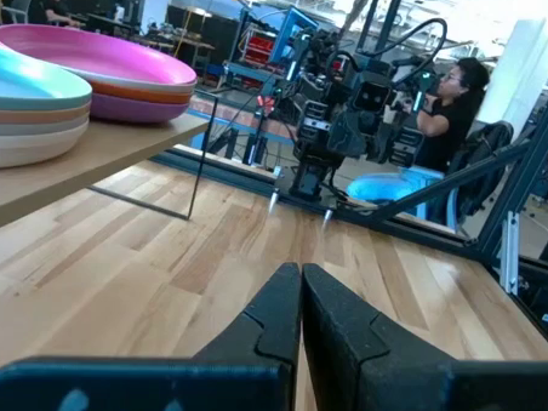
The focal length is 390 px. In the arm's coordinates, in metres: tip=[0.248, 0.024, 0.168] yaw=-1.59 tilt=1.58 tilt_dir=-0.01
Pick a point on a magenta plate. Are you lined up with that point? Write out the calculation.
Magenta plate: at (115, 108)
Going straight down, the gripper lands: below the picture
Offset right in the picture ≈ -0.149 m
Offset up in the picture ≈ 0.259 m
Picture right, in the arm's axes = (cos(yaw), sin(yaw)) = (cos(-1.59), sin(-1.59)) = (-0.019, -1.000)
Picture up, in the arm's axes = (-sin(yaw), cos(yaw)) = (1.000, -0.019)
Move = offset right × picture right + offset up × picture up = -0.149 × (-0.019, -1.000) + 0.259 × (1.000, -0.019) = (0.262, 0.144) m
Target = tip + move = (0.248, 0.024) + (0.262, 0.144) = (0.510, 0.168) m
Length of the move = √(0.262² + 0.144²) = 0.299 m
Lined up (within 0.02 m)? 0.299 ≥ 0.02, so no
